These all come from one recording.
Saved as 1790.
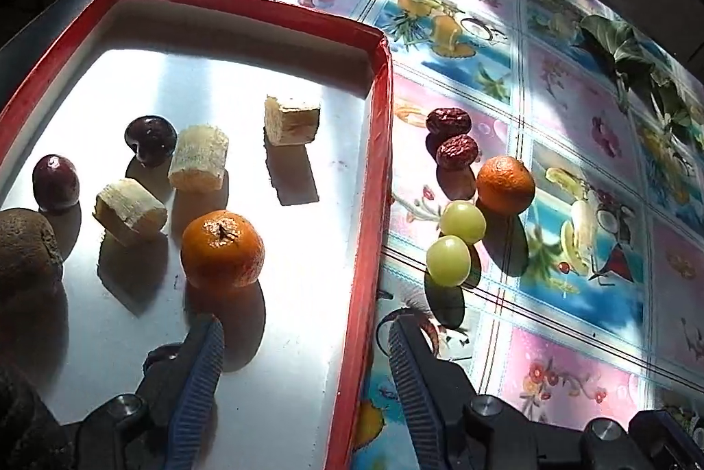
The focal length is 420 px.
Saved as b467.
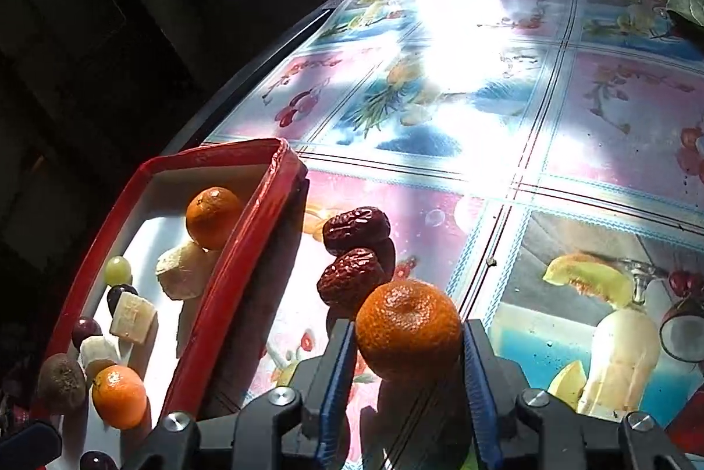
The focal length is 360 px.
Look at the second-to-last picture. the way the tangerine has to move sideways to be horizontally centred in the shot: right.
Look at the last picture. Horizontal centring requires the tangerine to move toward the right.
